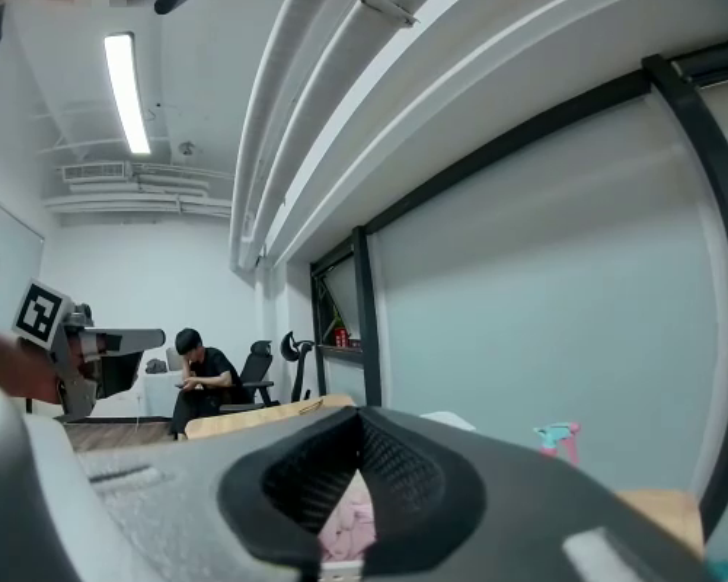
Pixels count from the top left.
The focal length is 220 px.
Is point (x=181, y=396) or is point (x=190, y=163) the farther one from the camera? Point (x=190, y=163).
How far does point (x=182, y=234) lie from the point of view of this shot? 2.56 m.
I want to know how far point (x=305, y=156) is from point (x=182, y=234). 2.73 m.
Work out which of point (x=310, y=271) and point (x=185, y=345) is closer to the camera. Point (x=185, y=345).
